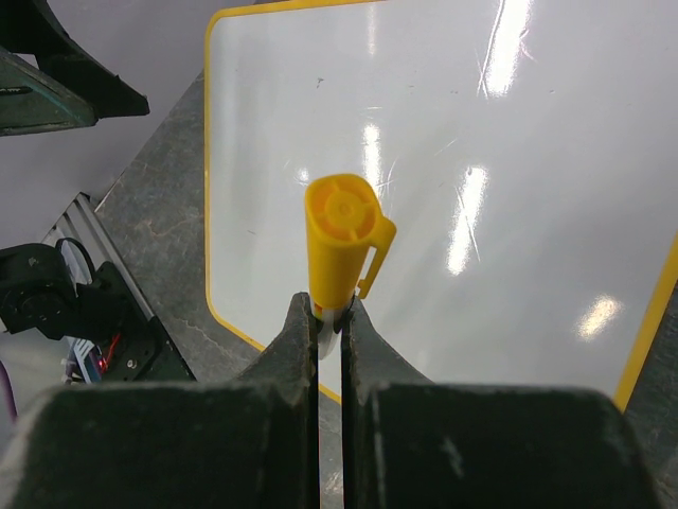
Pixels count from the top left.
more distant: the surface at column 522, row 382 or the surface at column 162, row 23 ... the surface at column 162, row 23
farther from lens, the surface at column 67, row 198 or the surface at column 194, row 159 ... the surface at column 67, row 198
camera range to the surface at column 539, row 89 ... 0.187m
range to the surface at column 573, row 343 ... 0.199m
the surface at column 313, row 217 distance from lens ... 0.078m
